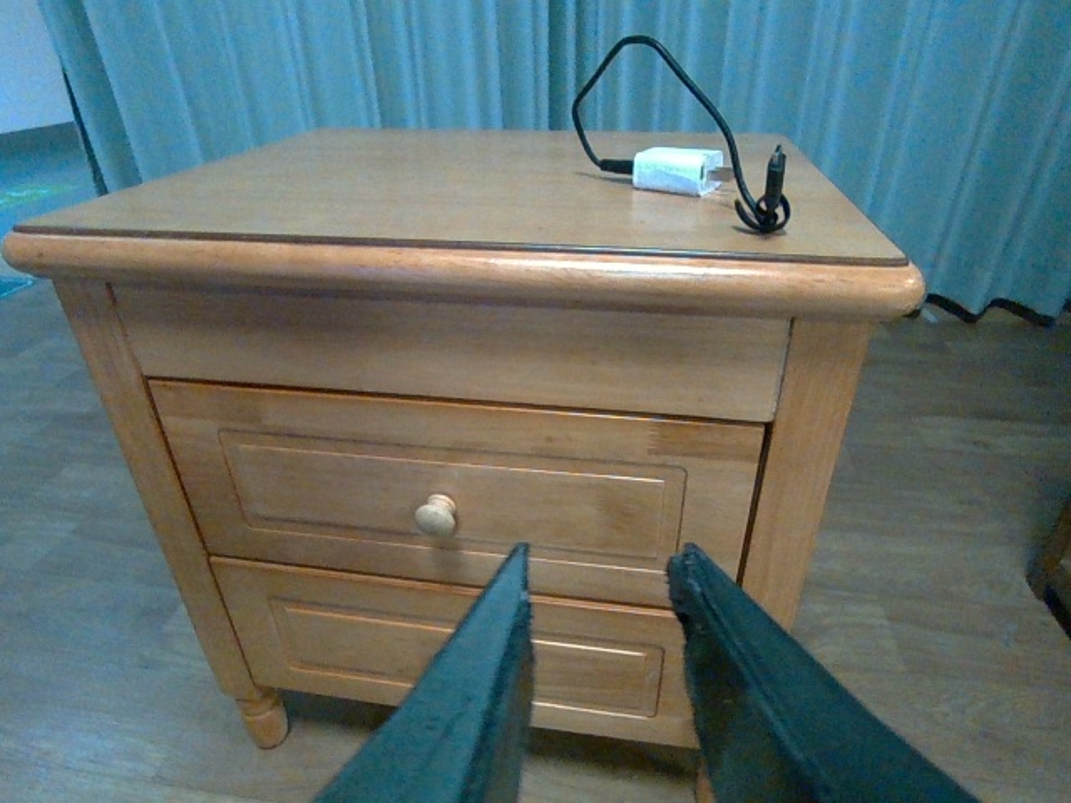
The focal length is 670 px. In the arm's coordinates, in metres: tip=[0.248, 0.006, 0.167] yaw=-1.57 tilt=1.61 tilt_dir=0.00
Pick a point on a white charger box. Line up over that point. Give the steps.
White charger box: at (678, 168)
Spot straight below the gripper: below the image
Error right in the image ≈ 0.078 m
Error up in the image ≈ 0.347 m
Image right, in the arm's axes = (cos(yaw), sin(yaw)) = (cos(-1.57), sin(-1.57)) = (0.001, -1.000)
Image up, in the arm's axes = (-sin(yaw), cos(yaw)) = (1.000, 0.001)
Move = error right × image right + error up × image up = 0.078 × (0.001, -1.000) + 0.347 × (1.000, 0.001) = (0.347, -0.078) m
Goal = tip + move = (0.248, 0.006) + (0.347, -0.078) = (0.595, -0.072) m
Length of the move = √(0.347² + (-0.078)²) = 0.356 m
Lined up before the move (within 0.02 m)? 0.356 ≥ 0.02, so no
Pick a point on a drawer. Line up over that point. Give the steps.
Drawer: at (454, 496)
Spot straight below the gripper: below the image
Error right in the image ≈ -0.064 m
Error up in the image ≈ 0.262 m
Image right, in the arm's axes = (cos(yaw), sin(yaw)) = (cos(-1.57), sin(-1.57)) = (0.001, -1.000)
Image up, in the arm's axes = (-sin(yaw), cos(yaw)) = (1.000, 0.001)
Move = error right × image right + error up × image up = -0.064 × (0.001, -1.000) + 0.262 × (1.000, 0.001) = (0.262, 0.064) m
Goal = tip + move = (0.248, 0.006) + (0.262, 0.064) = (0.510, 0.070) m
Length of the move = √(0.262² + 0.064²) = 0.270 m
Lined up before the move (within 0.02 m)? 0.270 ≥ 0.02, so no
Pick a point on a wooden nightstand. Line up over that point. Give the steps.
Wooden nightstand: at (804, 435)
Spot straight below the gripper: below the image
Error right in the image ≈ 0.129 m
Error up in the image ≈ 0.225 m
Image right, in the arm's axes = (cos(yaw), sin(yaw)) = (cos(-1.57), sin(-1.57)) = (0.001, -1.000)
Image up, in the arm's axes = (-sin(yaw), cos(yaw)) = (1.000, 0.001)
Move = error right × image right + error up × image up = 0.129 × (0.001, -1.000) + 0.225 × (1.000, 0.001) = (0.225, -0.129) m
Goal = tip + move = (0.248, 0.006) + (0.225, -0.129) = (0.473, -0.123) m
Length of the move = √(0.225² + (-0.129)²) = 0.259 m
Lined up before the move (within 0.02 m)? 0.259 ≥ 0.02, so no
